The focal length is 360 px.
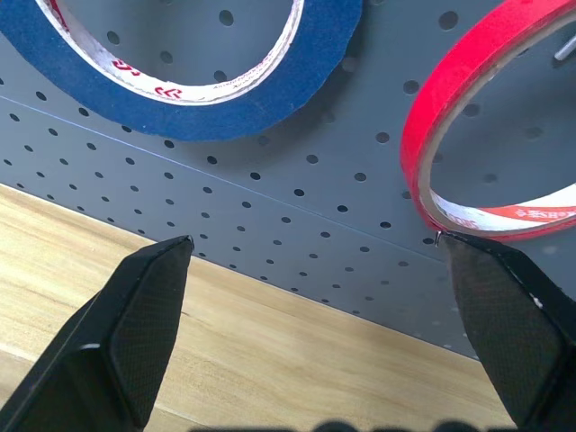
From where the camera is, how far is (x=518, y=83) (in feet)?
0.40

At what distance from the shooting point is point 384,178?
6.65 inches

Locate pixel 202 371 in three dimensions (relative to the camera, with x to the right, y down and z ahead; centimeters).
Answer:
(-5.1, 9.8, 22.2)

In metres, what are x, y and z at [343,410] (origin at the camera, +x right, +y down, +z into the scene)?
(0.039, 0.125, 0.225)

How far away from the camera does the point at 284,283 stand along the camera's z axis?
26.3 centimetres

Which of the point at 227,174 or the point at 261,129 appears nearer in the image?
the point at 261,129

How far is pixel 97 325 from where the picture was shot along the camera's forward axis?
0.06 m

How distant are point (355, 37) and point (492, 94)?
0.05m

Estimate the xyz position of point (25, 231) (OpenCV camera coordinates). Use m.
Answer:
(-0.182, 0.011, 0.247)

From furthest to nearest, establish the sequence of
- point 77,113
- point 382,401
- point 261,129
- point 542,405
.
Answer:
point 382,401 → point 77,113 → point 261,129 → point 542,405

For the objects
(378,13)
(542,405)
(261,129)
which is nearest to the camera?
(542,405)

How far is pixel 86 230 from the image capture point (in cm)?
25.9

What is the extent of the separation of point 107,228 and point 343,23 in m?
0.23

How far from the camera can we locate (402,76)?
0.13 m

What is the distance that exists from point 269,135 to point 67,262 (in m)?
0.17

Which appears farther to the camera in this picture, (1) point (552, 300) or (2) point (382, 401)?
(2) point (382, 401)

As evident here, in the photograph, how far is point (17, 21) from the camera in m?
0.13

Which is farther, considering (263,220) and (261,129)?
(263,220)

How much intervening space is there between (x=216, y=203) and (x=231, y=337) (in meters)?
0.09

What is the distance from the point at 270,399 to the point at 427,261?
129mm

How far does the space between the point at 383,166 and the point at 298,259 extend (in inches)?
3.82

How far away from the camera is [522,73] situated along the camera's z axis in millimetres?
120

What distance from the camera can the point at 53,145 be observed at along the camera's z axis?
213mm
